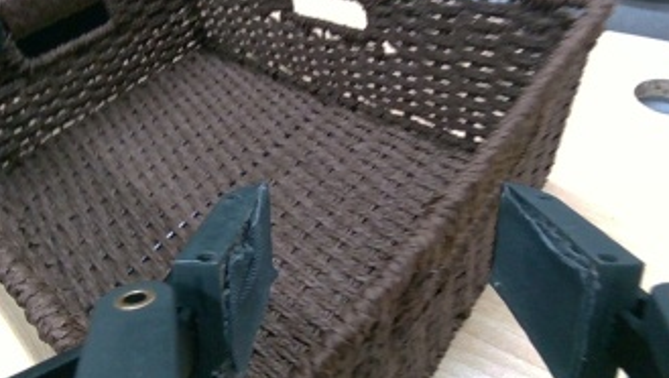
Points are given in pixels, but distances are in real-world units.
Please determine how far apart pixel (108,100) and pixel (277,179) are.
about 8.0 inches
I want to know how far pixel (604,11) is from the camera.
about 8.2 inches
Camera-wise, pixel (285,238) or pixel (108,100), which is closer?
pixel (285,238)
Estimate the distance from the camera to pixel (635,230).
about 10.2 inches
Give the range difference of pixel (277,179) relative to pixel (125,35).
about -3.3 inches
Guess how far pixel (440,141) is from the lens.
about 12.4 inches
